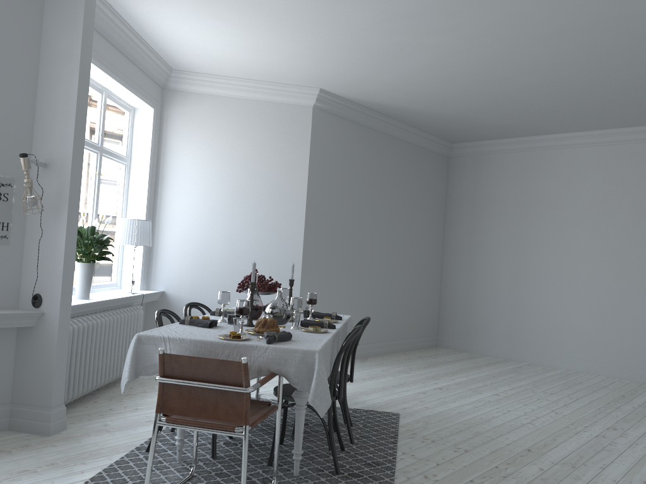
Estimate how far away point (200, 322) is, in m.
3.577
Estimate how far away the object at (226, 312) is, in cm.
421.5
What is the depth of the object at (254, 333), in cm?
346.6
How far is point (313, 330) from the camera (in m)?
3.731
